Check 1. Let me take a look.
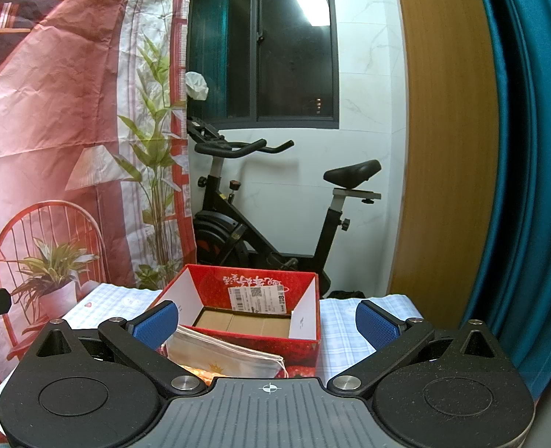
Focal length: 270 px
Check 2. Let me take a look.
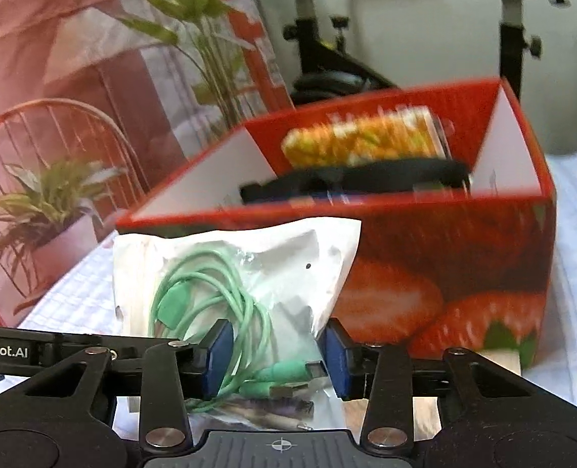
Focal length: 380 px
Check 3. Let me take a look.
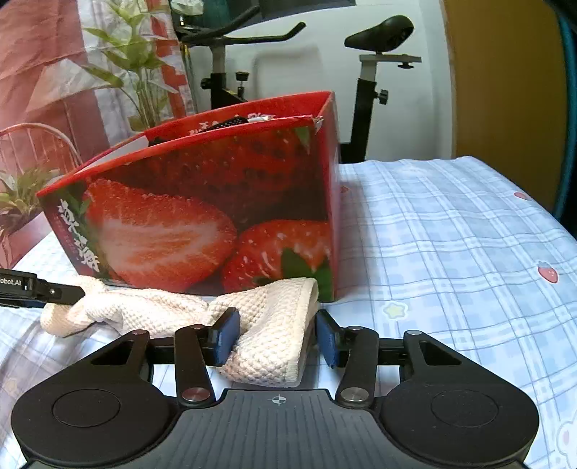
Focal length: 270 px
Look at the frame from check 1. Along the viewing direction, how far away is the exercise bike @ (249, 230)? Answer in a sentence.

The depth is 1.31 m.

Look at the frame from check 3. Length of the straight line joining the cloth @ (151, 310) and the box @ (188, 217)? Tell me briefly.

Best guess: 0.07 m.

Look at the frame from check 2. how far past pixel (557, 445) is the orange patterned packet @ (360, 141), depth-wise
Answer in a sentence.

The orange patterned packet @ (360, 141) is 0.33 m farther back.

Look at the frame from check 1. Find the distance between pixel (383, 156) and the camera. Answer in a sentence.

Its depth is about 1.29 m.

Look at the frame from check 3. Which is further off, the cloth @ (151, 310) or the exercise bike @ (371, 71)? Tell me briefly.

Looks like the exercise bike.

